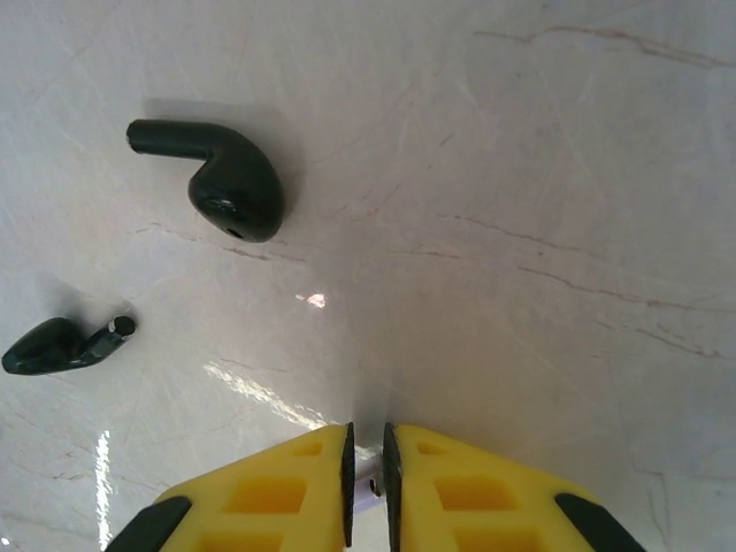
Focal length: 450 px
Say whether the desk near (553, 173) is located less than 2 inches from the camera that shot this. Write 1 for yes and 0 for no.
0
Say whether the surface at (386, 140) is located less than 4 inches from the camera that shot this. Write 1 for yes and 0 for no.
1
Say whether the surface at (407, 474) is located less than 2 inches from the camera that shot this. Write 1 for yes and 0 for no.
0
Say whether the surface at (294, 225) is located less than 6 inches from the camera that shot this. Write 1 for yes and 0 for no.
1
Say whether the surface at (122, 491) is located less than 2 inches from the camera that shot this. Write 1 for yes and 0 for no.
0
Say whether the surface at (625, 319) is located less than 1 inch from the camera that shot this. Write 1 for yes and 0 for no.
0
